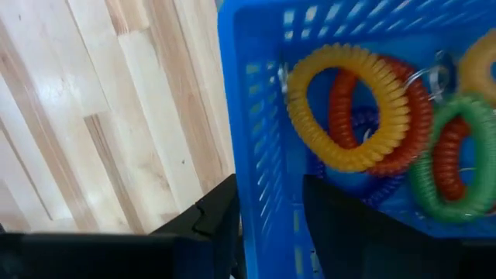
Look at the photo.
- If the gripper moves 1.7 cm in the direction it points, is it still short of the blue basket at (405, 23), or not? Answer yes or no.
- yes
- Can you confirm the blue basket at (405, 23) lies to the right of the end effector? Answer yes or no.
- yes
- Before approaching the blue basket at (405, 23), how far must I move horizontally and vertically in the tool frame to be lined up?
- 6.1 cm to the right, 6.6 cm up
